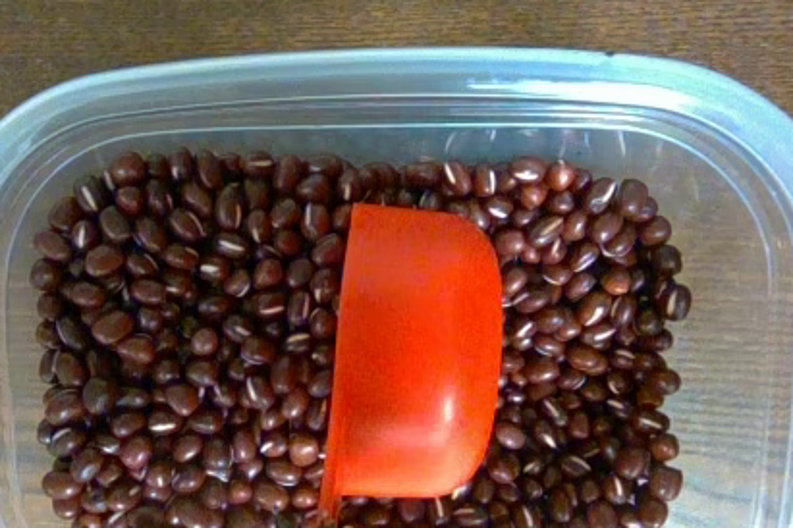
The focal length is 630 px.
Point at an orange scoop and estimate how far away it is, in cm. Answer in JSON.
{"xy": [419, 332], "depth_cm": 10.7}
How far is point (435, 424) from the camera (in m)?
0.107
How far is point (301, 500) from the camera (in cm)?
13.1
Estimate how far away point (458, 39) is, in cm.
17.2
